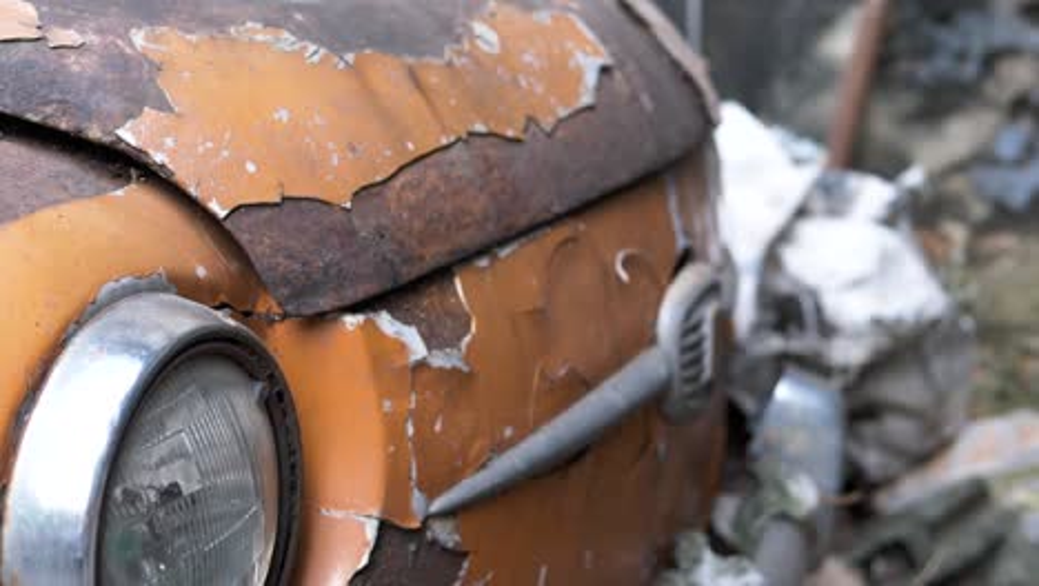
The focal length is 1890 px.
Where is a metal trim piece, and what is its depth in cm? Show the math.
Location: (613, 393)
Endpoints: (431, 516), (718, 305)
Size in pixels = sqrt((718 - 431)**2 + (516 - 305)**2) = 356 px
True size ~ 28.0 cm
Distance = focal length * true size / size in pixels = 1890 * 28.0 / 356 = 148.7 cm
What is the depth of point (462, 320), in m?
1.331
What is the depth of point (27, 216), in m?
1.125
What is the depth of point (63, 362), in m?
1.096
